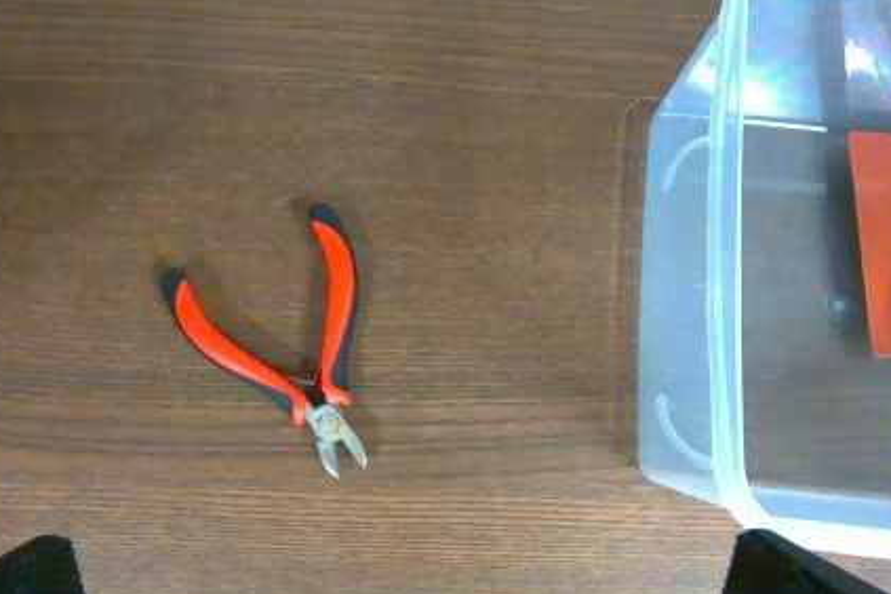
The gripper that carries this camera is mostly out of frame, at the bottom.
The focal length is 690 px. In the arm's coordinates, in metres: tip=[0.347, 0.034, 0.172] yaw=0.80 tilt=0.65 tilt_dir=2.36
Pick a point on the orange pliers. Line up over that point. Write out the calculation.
Orange pliers: at (310, 401)
Spot straight below the gripper: (400, 499)
Offset right in the picture ≈ -0.036 m
Offset up in the picture ≈ 0.039 m
Picture right, in the arm's axes = (cos(yaw), sin(yaw)) = (cos(0.80), sin(0.80)) = (0.697, 0.717)
Picture up, in the arm's axes = (-sin(yaw), cos(yaw)) = (-0.717, 0.697)
Move = offset right * picture right + offset up * picture up = -0.036 * (0.697, 0.717) + 0.039 * (-0.717, 0.697) = (-0.053, 0.001) m
New position = tip + move = (0.347, 0.034) + (-0.053, 0.001) = (0.294, 0.035) m
Distance to move = sqrt((-0.053)^2 + 0.001^2) = 0.053 m
Lined up before the move (within 0.02 m)? 0.053 >= 0.02, so no
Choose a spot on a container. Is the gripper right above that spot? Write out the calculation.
Container: at (858, 453)
Spot straight below the gripper: (400, 499)
Offset right in the picture ≈ 0.191 m
Offset up in the picture ≈ 0.020 m
Picture right, in the arm's axes = (cos(yaw), sin(yaw)) = (cos(0.80), sin(0.80)) = (0.697, 0.717)
Picture up, in the arm's axes = (-sin(yaw), cos(yaw)) = (-0.717, 0.697)
Move = offset right * picture right + offset up * picture up = 0.191 * (0.697, 0.717) + 0.020 * (-0.717, 0.697) = (0.119, 0.151) m
New position = tip + move = (0.347, 0.034) + (0.119, 0.151) = (0.466, 0.185) m
Distance to move = sqrt(0.119^2 + 0.151^2) = 0.192 m
Lined up (within 0.02 m)? 0.192 >= 0.02, so no
